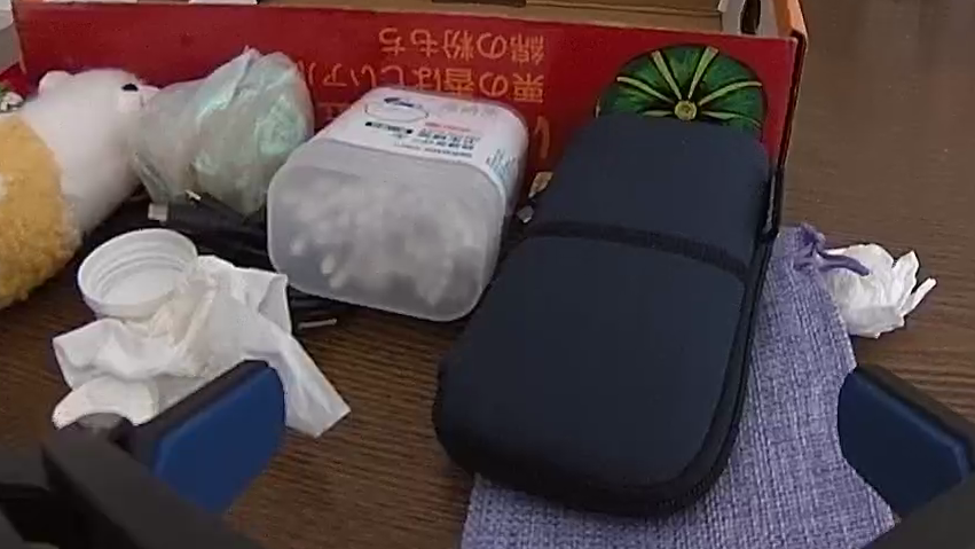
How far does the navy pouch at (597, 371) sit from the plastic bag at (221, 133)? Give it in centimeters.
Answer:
14.8 cm
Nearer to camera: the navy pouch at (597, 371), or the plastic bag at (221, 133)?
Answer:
the navy pouch
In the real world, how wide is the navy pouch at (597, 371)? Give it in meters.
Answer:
0.068 m
